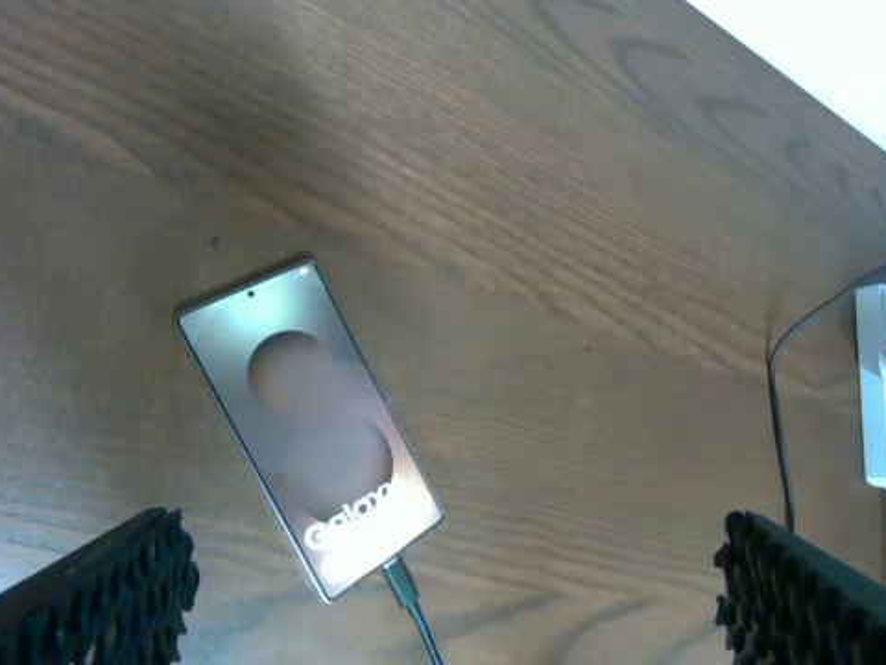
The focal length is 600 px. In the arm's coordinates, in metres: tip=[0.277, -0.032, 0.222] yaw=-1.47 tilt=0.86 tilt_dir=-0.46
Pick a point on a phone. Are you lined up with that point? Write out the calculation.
Phone: at (303, 405)
Going straight down, the gripper lands at: (215, 498)
Gap right in the image ≈ 0.037 m
Gap up in the image ≈ 0.047 m
Image right, in the arm's axes = (cos(yaw), sin(yaw)) = (cos(-1.47), sin(-1.47)) = (0.101, -0.995)
Image up, in the arm's axes = (-sin(yaw), cos(yaw)) = (0.995, 0.101)
Move = gap right × image right + gap up × image up = 0.037 × (0.101, -0.995) + 0.047 × (0.995, 0.101) = (0.051, -0.032) m
Goal = tip + move = (0.277, -0.032) + (0.051, -0.032) = (0.328, -0.064) m
Length of the move = √(0.051² + (-0.032)²) = 0.060 m
Lined up (within 0.02 m)? 0.060 ≥ 0.02, so no
